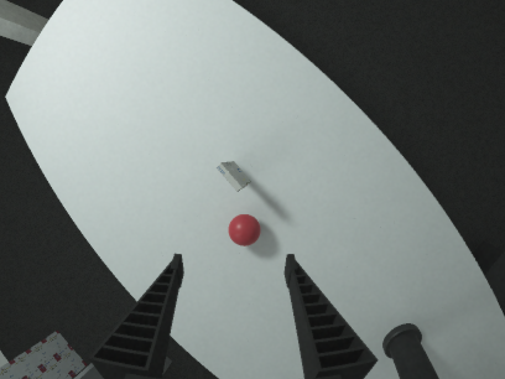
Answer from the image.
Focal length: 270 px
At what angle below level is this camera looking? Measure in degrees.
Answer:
78 degrees
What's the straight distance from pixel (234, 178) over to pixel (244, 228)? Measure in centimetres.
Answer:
9.2cm
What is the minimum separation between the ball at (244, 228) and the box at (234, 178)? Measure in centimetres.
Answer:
4.7cm
